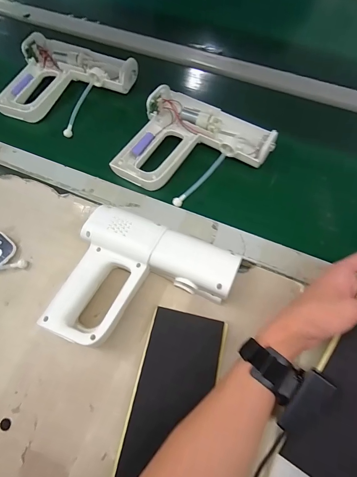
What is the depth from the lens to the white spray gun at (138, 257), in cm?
39.1
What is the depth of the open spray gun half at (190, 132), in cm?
49.0
